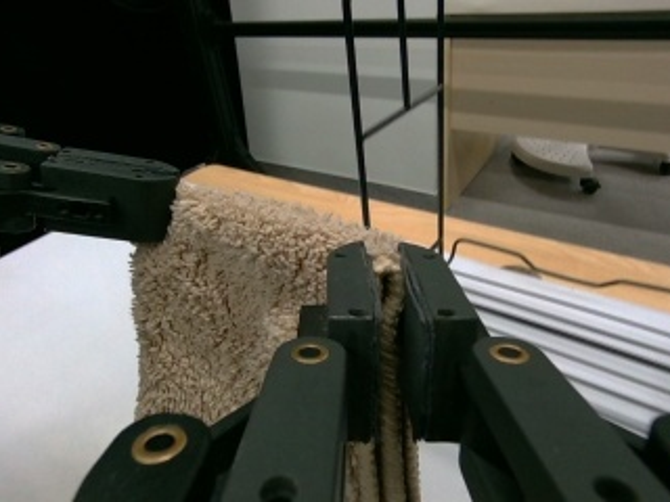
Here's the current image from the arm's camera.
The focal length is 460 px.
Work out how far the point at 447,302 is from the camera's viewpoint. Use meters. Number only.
0.080
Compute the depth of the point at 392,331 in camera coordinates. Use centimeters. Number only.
9.1
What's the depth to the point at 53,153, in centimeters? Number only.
15.8
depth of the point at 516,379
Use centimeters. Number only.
6.2
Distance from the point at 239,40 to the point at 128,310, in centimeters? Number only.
161.0
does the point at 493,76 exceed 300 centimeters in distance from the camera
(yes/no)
no
